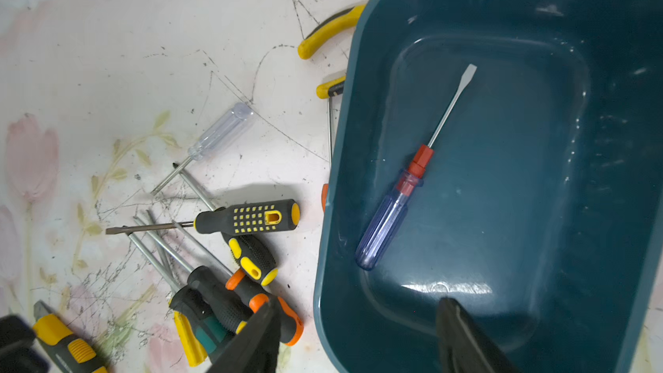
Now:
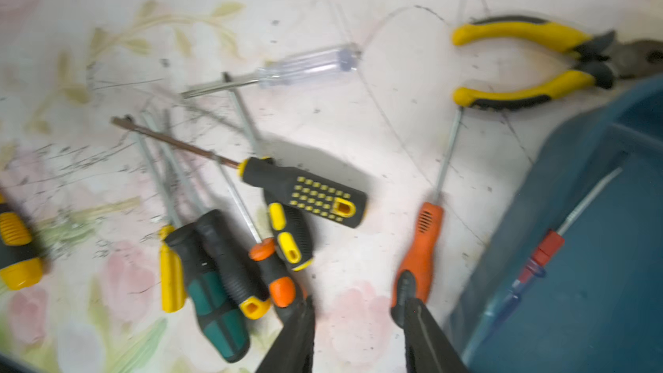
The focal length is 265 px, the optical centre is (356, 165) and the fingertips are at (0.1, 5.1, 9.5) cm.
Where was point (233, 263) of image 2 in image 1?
[221, 301]
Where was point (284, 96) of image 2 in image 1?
[216, 158]
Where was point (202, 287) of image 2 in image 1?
[205, 330]
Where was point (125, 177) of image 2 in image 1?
[140, 274]
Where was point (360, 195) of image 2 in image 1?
[285, 202]
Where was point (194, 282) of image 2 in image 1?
[198, 329]
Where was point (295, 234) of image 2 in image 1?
[251, 255]
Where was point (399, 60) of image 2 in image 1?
[277, 90]
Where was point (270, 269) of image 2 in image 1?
[244, 291]
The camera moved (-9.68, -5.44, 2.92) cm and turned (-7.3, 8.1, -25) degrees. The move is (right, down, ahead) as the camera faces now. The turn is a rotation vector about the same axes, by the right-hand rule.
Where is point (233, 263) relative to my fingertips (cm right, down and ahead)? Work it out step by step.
In image 1: (221, 301)
Lens distortion: small
Corrected for the turn = (221, 301) rotated by (7.3, -8.1, 25) degrees = (136, 193)
Shift in x = 136 − 233 = -97 px
Pixels from centre = 136 − 356 = -220 px
Depth = (focal length × move right − pixels from centre × move ahead) ÷ shift = (265 × (-9.68) − (-220) × 2.92) ÷ (-97) = (-2565.2 − (-642.4)) ÷ (-97) = -1922.8 ÷ (-97) = 19.8 cm
Right of the camera ≈ -9.2 cm
Down from the camera ≈ 6.9 cm
Offset = (right, down, depth) − fingertips = (-9.2, 6.9, 19.8) − (0.1, 5.1, 9.5) = (-9.3, 1.8, 10.3) cm
Between the fingers? no
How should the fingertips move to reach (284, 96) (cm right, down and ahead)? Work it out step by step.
In image 1: (216, 158)
Lens distortion: small
Corrected for the turn = (216, 158) rotated by (7.3, -8.1, 25) degrees = (187, 48)
Shift in x = 187 − 284 = -97 px
Pixels from centre = 187 − 356 = -169 px
Depth = (focal length × move right − pixels from centre × move ahead) ÷ shift = (265 × (-9.68) − (-169) × 2.92) ÷ (-97) = (-2565.2 − (-493.48)) ÷ (-97) = -2071.72 ÷ (-97) = 21.4 cm
Right of the camera ≈ -5.8 cm
Down from the camera ≈ -5.2 cm
Offset = (right, down, depth) − fingertips = (-5.8, -5.2, 21.4) − (0.1, 5.1, 9.5) = (-5.9, -10.3, 11.9) cm
Between the fingers? no
